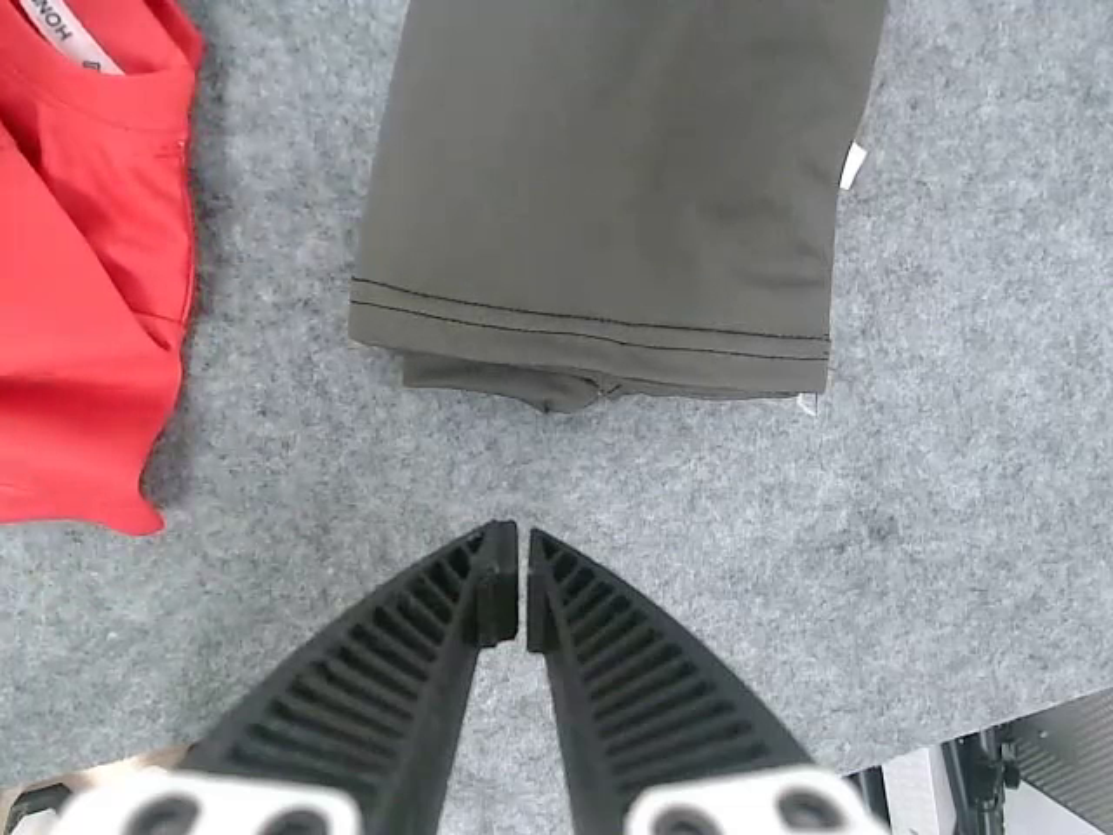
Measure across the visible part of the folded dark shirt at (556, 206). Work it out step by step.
True size ~ 14.8 cm
Edge pixels: (367, 206), (835, 206)
Size in the image = 835 - 367 = 468 px
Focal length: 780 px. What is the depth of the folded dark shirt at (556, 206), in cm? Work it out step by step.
Depth = focal length * true size / size in the image = 780 * 14.8 / 468 = 24.7 cm
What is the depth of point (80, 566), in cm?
25.5
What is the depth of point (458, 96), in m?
0.24
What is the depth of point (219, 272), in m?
0.25
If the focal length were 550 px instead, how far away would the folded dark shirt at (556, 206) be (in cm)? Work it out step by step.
Depth = focal length * true size / size in the image = 550 * 14.8 / 468 = 17.4 cm
